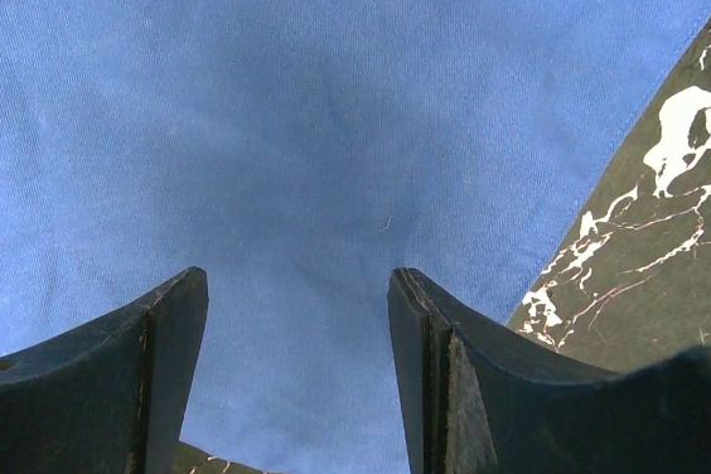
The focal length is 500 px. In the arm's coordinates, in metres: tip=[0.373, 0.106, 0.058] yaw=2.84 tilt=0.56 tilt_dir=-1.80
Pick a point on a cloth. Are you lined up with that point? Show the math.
Cloth: pixel (298, 77)
Where the gripper would land: (304, 230)
Error right in the image ≈ -0.002 m
Error up in the image ≈ 0.056 m
Image right, in the arm's axes = (cos(yaw), sin(yaw)) = (cos(2.84), sin(2.84)) = (-0.955, 0.297)
Image up, in the arm's axes = (-sin(yaw), cos(yaw)) = (-0.297, -0.955)
Move = error right × image right + error up × image up = -0.002 × (-0.955, 0.297) + 0.056 × (-0.297, -0.955) = (-0.015, -0.054) m
Target = tip + move = (0.373, 0.106) + (-0.015, -0.054) = (0.358, 0.052) m
Length of the move = √((-0.015)² + (-0.054)²) = 0.056 m
Lined up (within 0.02 m)? 0.056 ≥ 0.02, so no
